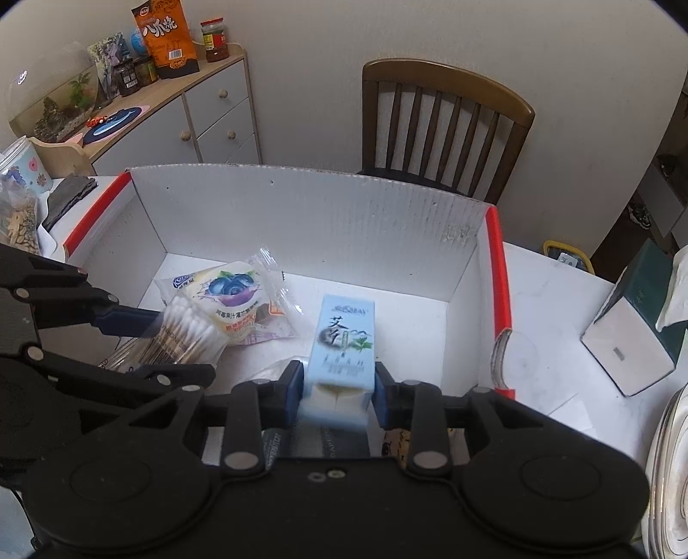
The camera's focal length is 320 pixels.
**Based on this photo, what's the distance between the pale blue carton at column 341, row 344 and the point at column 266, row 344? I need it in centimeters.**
around 11.6 cm

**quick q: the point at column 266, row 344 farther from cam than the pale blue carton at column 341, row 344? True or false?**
true

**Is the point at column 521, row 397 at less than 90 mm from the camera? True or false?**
false

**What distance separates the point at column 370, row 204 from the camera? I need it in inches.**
around 7.8 in

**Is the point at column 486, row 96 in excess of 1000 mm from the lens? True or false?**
false

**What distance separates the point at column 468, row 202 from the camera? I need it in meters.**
around 0.177 m

